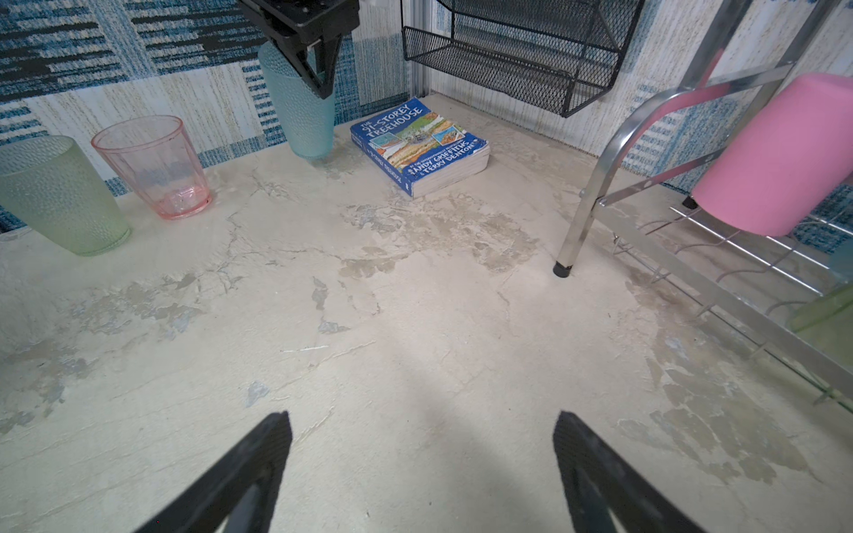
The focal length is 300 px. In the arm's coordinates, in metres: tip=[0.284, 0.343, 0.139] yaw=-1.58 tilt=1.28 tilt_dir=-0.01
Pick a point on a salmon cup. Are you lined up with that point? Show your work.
Salmon cup: pixel (157, 165)
Spot straight below the gripper: (419, 514)
Offset right in the image: about -0.281 m
Offset up in the image: about 0.271 m
Image right, in the arm's axes = (cos(yaw), sin(yaw)) = (cos(-1.58), sin(-1.58)) = (-0.009, -1.000)
Image up, in the arm's axes = (-sin(yaw), cos(yaw)) = (1.000, -0.009)
Move = offset right * image right + offset up * image up = -0.281 * (-0.009, -1.000) + 0.271 * (1.000, -0.009) = (0.274, 0.279) m
Goal = tip + move = (0.284, 0.343) + (0.274, 0.279) = (0.558, 0.622) m
Distance to move = sqrt(0.274^2 + 0.279^2) = 0.391 m
Lined up (within 0.02 m)? 0.391 >= 0.02, so no
